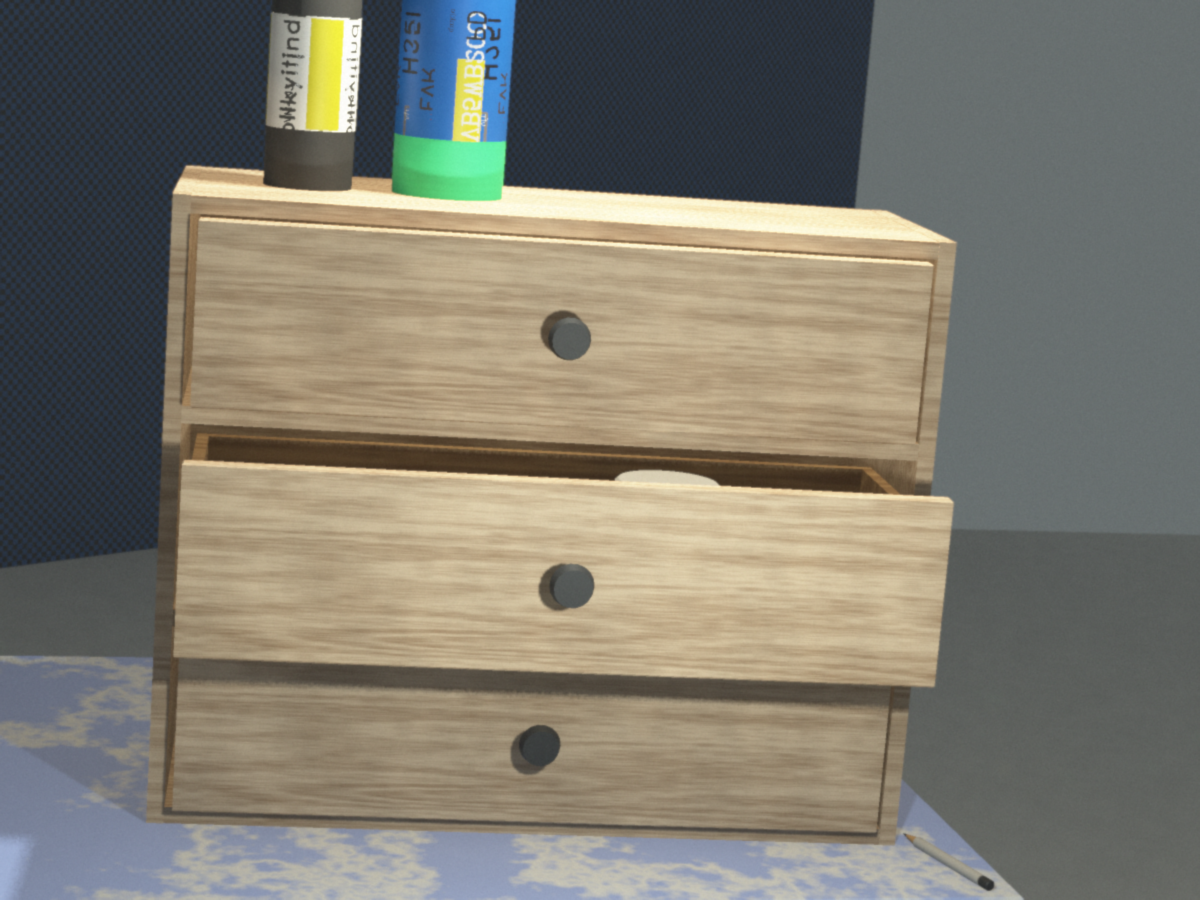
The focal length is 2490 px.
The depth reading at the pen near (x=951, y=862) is 1.7 meters.
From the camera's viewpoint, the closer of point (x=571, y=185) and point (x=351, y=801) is point (x=351, y=801).
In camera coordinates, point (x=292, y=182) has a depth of 1.7 meters.
